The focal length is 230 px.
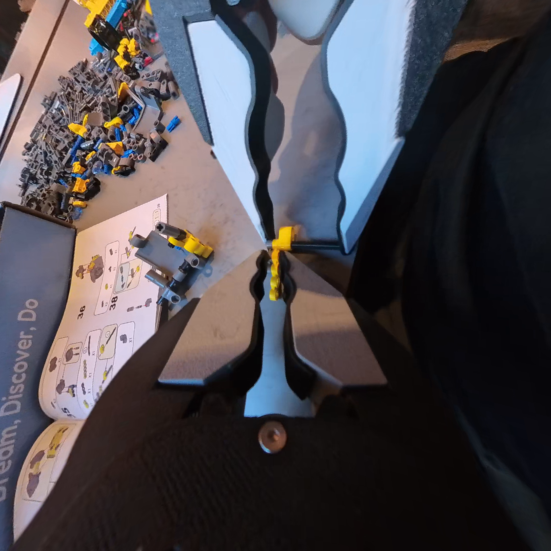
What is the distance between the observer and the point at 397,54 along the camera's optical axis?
6.9 cm

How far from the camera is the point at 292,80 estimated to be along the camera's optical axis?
182mm

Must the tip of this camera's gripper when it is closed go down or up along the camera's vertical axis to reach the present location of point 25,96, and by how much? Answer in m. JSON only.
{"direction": "up", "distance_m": 0.295}

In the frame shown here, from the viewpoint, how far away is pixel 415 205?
15.5 centimetres

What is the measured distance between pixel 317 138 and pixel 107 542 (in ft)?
0.645

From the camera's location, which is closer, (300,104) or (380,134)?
(380,134)

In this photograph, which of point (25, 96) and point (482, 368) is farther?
point (25, 96)

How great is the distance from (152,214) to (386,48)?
205 millimetres

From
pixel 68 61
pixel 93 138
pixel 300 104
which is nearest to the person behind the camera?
pixel 300 104

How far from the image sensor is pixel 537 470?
0.127 meters

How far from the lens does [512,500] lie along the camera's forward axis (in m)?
0.161

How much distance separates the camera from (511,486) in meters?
0.161

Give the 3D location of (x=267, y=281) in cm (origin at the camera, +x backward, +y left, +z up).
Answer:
(-15.4, 0.6, -0.4)

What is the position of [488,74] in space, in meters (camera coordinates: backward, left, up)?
(-0.194, -0.178, 0.168)

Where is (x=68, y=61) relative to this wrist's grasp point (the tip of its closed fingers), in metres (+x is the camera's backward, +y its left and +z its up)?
(-0.207, 0.321, 0.317)

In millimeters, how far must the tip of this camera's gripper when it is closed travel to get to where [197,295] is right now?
70

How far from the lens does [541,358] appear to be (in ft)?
0.392

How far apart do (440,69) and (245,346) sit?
0.337 metres

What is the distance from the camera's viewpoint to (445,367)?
0.145 m

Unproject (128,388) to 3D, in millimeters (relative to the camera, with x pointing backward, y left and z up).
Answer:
(-63, 40, -31)

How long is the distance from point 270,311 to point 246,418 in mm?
98

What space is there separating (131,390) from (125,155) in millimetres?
265

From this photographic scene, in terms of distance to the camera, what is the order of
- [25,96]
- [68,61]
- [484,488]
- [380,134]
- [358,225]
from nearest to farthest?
1. [484,488]
2. [380,134]
3. [358,225]
4. [68,61]
5. [25,96]

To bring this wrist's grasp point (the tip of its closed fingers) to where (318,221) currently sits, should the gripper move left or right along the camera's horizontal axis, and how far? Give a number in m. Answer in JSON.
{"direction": "right", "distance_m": 0.028}

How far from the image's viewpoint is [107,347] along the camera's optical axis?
18.1 cm

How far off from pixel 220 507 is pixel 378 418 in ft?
0.127

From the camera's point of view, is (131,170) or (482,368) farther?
(131,170)
